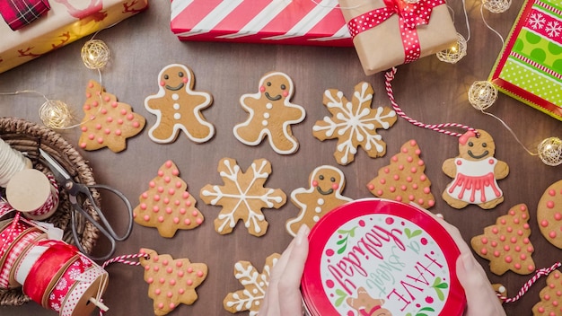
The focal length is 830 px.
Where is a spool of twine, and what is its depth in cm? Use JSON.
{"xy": [33, 194], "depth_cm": 87.7}
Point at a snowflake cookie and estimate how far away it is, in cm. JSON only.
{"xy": [242, 196], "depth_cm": 94.4}
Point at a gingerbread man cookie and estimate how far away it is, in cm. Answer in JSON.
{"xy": [271, 114], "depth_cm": 95.5}
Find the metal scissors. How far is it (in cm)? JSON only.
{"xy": [77, 206], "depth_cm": 91.0}
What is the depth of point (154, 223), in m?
0.94
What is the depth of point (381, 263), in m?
0.83
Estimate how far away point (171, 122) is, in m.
0.95
